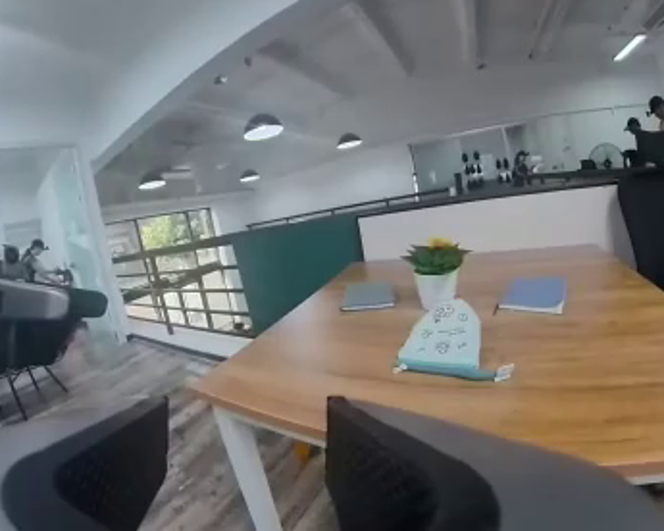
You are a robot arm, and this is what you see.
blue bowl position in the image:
not found
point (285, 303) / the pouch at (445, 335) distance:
112cm
